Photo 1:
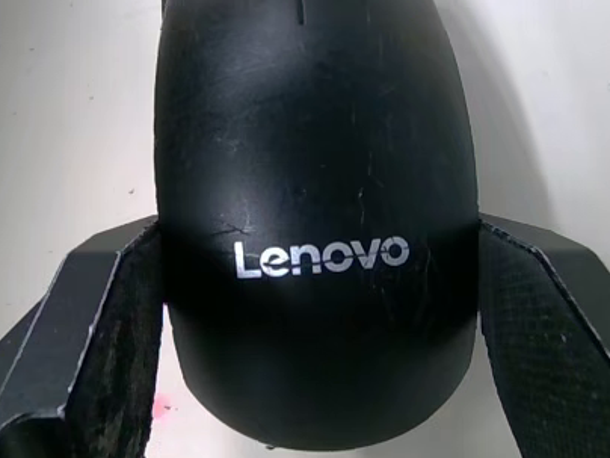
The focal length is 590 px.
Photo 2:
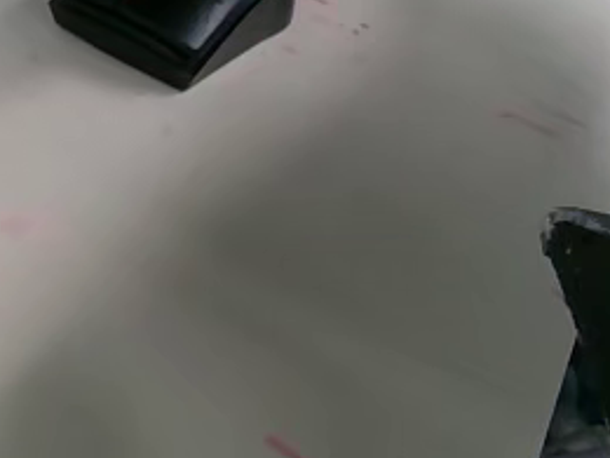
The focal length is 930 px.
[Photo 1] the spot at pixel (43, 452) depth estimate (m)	0.055
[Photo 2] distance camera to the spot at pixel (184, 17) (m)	0.283
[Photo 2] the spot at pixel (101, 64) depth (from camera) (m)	0.283
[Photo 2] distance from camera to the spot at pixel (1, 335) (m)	0.187
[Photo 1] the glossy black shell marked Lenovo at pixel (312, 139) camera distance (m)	0.089
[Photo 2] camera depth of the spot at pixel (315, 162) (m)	0.280
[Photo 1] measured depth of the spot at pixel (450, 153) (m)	0.097
